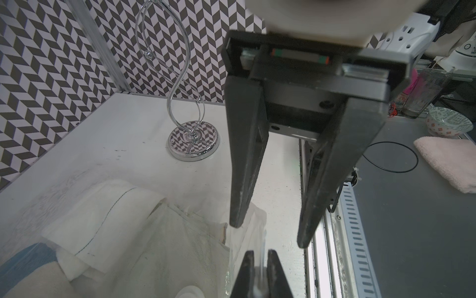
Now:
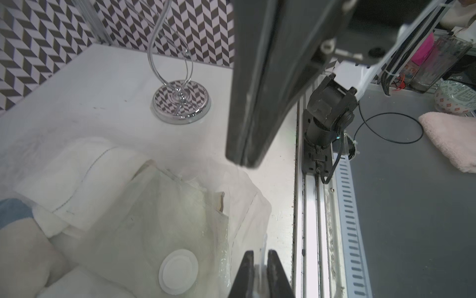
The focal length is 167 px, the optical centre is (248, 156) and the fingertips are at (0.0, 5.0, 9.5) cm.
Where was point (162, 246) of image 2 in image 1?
[172, 283]
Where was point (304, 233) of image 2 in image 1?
[315, 263]
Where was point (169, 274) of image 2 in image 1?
out of view
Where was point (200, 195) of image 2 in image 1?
[205, 228]
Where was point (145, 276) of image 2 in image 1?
out of view
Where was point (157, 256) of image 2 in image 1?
[167, 294]
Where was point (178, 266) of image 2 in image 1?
out of view
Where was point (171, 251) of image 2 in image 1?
[180, 288]
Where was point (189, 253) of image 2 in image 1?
[196, 290]
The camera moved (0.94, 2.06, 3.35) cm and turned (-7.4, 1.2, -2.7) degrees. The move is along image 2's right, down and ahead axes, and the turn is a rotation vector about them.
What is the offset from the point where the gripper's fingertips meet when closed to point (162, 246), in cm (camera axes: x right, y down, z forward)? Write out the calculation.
Match in image 1: (172, 283)
Lens distortion: small
With the camera's turn undone = (172, 283) rotated by (7.4, -1.2, 2.7) degrees = (169, 249)
Parallax in x = 169 − 162 = 7 px, too small to triangulate
Depth ≈ 27.3 cm
Right of the camera ≈ -14.2 cm
Down from the camera ≈ 13.8 cm
Offset = (right, down, depth) − fingertips = (-14.2, 13.8, 27.3) − (0.0, 5.0, 9.5) = (-14.2, 8.8, 17.8) cm
Would closing now pinch that exact spot? no
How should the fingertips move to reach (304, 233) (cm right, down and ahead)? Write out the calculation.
Match in image 1: (315, 263)
Lens distortion: small
With the camera's turn undone = (315, 263) rotated by (7.4, -1.2, 2.7) degrees = (302, 237)
Parallax in y = 237 − 233 = 4 px, too small to triangulate
Depth ≈ 31.7 cm
Right of the camera ≈ 10.6 cm
Down from the camera ≈ 13.7 cm
Offset = (right, down, depth) − fingertips = (10.6, 13.7, 31.7) − (0.0, 5.0, 9.5) = (10.6, 8.7, 22.2) cm
Would closing now pinch that exact spot? no
